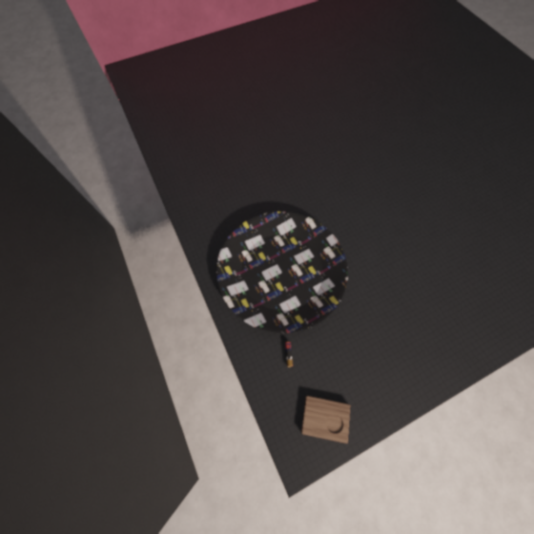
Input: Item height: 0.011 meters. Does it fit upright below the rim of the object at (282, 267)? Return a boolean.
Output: true
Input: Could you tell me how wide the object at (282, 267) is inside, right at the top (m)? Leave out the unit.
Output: 0.267
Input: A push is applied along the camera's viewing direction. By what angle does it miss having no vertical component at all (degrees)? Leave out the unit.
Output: 68
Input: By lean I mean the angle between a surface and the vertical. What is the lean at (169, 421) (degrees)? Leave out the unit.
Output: 0
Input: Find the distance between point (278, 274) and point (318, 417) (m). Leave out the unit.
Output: 0.277
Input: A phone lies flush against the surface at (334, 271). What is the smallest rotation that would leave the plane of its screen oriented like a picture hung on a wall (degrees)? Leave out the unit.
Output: 69
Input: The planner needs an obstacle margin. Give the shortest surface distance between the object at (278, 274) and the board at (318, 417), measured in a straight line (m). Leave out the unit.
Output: 0.113
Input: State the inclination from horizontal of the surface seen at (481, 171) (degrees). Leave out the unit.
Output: 0
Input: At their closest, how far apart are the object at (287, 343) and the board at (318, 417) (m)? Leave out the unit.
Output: 0.056
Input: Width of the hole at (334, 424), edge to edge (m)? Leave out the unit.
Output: 0.030
